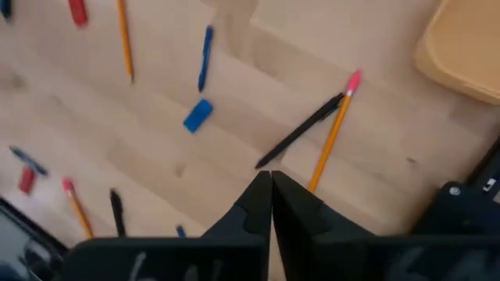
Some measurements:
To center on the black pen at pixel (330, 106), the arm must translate right.
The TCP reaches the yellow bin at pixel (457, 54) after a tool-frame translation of twenty-one centimetres right, five centimetres up and nineteen centimetres forward.
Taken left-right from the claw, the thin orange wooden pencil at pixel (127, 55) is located nineteen centimetres left.
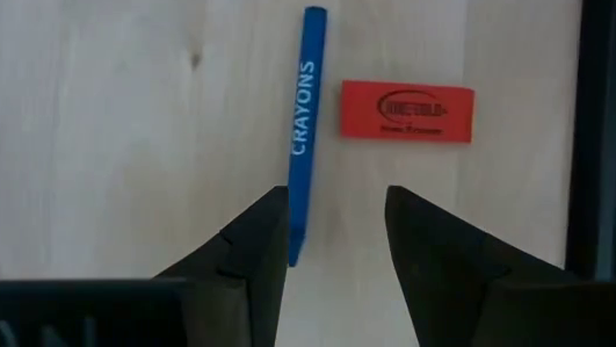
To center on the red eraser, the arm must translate right.
